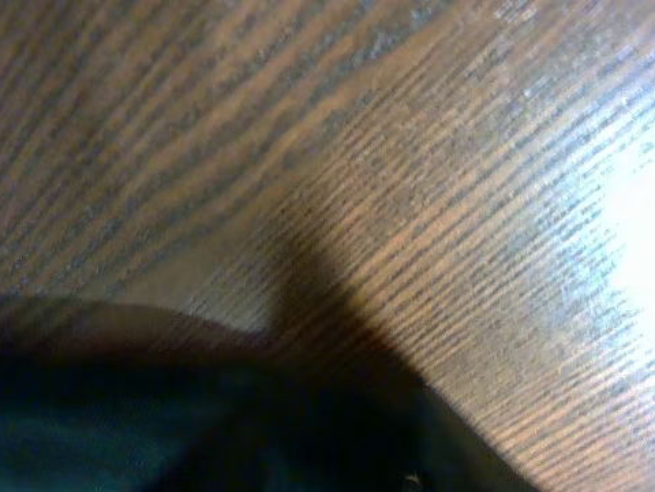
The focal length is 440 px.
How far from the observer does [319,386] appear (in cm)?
9.7

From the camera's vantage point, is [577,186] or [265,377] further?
[265,377]

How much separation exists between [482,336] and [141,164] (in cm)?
7.6

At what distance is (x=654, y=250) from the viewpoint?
7.9 cm

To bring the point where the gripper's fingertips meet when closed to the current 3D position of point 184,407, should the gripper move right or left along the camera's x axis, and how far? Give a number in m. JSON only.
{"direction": "left", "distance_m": 0.035}

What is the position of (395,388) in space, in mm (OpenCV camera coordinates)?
(15, 31, 96)

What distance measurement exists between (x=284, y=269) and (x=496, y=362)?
4.8 centimetres

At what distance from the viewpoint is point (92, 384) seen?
103mm

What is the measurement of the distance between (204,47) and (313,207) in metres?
0.034

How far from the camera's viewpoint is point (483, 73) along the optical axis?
0.239 ft

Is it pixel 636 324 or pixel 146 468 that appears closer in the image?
pixel 636 324

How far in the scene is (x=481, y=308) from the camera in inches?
3.44

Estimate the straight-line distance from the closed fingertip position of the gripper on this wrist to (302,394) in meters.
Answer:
0.009

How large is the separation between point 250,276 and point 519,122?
0.058 metres

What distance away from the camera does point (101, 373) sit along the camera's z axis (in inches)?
4.01

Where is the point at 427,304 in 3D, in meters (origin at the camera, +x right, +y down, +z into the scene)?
(0.020, 0.012, 0.088)

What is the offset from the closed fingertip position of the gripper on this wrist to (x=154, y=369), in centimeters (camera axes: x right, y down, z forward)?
(-4.1, -0.7, 0.5)

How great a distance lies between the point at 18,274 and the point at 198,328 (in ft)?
0.136

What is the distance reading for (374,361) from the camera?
0.095 metres

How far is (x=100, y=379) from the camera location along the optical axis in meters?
0.102

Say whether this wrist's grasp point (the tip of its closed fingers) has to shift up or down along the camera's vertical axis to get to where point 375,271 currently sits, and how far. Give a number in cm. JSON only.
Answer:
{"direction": "up", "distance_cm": 3.0}

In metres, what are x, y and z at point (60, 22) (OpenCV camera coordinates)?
(-0.047, -0.039, 0.078)

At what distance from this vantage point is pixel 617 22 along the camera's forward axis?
0.068 metres

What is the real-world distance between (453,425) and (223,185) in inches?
2.33
